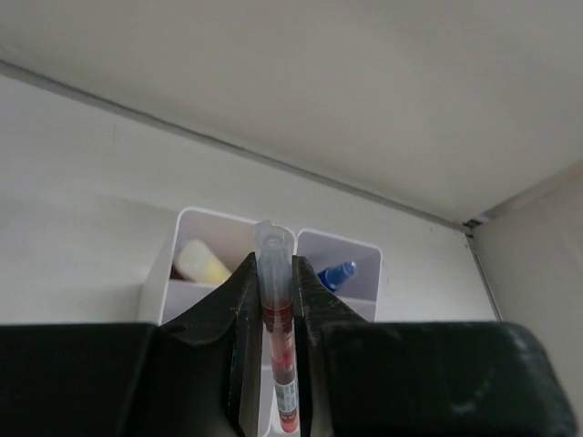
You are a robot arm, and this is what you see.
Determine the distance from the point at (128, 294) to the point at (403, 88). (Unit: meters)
0.397
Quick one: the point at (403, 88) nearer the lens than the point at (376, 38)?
No
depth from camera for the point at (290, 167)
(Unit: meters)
0.555
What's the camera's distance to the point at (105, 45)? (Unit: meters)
0.381
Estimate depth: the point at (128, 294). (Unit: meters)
0.330
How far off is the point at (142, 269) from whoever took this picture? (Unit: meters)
0.348
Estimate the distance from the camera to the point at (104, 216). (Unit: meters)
0.355
